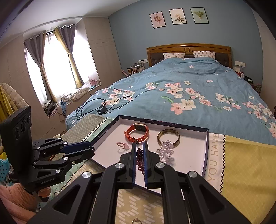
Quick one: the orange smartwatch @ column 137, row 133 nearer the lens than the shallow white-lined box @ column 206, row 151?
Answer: no
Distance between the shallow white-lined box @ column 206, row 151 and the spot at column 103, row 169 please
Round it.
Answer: around 25 cm
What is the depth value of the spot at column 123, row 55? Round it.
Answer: around 249 cm
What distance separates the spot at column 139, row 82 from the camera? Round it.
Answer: around 109 cm
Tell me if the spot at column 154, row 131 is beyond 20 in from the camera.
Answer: no
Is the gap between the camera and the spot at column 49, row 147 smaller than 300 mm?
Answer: yes
